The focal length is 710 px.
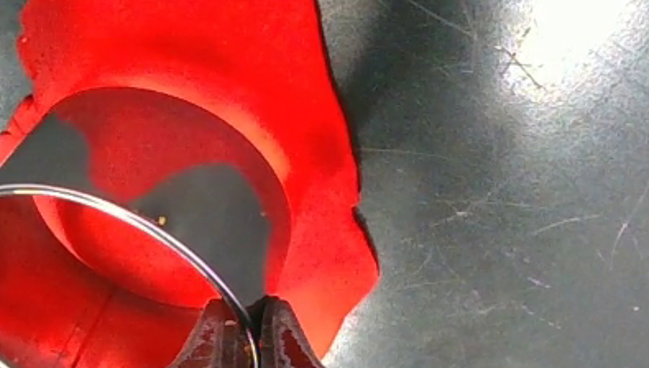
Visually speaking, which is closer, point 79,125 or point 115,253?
point 79,125

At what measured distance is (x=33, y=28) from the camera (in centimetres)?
14.8

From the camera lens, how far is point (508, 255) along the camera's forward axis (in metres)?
0.16

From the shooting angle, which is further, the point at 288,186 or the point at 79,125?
the point at 288,186

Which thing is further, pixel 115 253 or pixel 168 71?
pixel 115 253

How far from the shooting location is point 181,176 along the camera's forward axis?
0.439 feet

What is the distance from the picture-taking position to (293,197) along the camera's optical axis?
0.16m

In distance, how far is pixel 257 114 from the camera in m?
0.15

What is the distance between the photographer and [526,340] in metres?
0.18

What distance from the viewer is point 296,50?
0.14m

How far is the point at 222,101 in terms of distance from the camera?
150mm

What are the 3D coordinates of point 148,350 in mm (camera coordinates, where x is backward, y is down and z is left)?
(-171, 41, 43)

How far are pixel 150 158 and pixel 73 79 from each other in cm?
3.4

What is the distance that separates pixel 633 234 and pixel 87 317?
0.416 feet

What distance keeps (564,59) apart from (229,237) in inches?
2.78

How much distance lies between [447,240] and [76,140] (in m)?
0.08

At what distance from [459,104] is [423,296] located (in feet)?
0.17

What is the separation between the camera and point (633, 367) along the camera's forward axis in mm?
175

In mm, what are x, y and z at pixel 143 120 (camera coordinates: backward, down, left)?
(-142, -13, 37)

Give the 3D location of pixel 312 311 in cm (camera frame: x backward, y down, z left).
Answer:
(-18.0, 3.2, 0.3)
